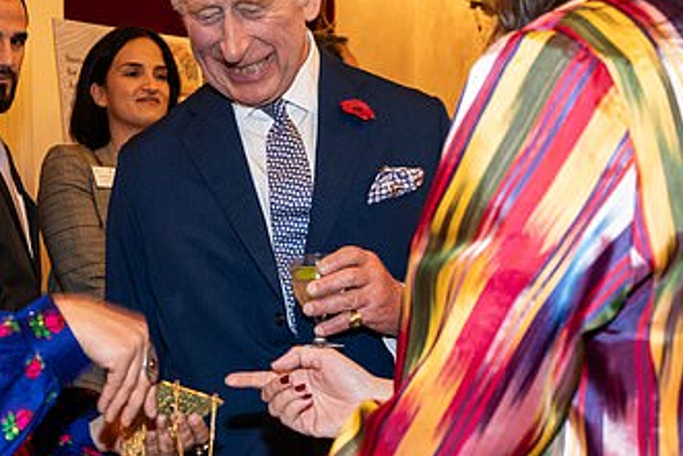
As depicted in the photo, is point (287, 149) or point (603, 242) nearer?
point (603, 242)

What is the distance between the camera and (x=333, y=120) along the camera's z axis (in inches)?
95.3

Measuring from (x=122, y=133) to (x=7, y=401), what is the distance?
2779 mm

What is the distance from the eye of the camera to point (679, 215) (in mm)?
1175

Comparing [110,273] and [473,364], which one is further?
[110,273]

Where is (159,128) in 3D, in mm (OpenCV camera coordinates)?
(-369, -202, 2515)

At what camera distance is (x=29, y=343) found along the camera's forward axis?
5.19 feet

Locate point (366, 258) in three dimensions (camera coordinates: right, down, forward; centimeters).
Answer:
(4, 5, 208)

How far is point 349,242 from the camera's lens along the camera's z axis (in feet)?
7.61

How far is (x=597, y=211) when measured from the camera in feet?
3.79

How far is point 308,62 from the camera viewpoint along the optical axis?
2499 mm

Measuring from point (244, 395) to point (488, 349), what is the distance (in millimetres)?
1187

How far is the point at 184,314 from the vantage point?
7.59ft

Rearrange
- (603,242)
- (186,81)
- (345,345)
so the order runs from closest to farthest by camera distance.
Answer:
1. (603,242)
2. (345,345)
3. (186,81)

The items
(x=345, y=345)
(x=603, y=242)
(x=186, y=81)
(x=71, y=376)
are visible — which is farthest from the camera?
(x=186, y=81)

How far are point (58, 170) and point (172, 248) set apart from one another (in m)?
1.72

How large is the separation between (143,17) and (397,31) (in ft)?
6.96

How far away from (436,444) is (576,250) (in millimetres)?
226

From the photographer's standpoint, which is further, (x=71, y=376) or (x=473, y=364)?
(x=71, y=376)

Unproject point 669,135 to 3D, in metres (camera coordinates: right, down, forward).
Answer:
(0.30, -0.09, 1.18)

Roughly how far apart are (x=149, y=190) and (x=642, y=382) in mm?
1397

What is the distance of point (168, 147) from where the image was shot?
8.07 ft

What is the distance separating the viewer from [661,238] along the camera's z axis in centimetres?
116
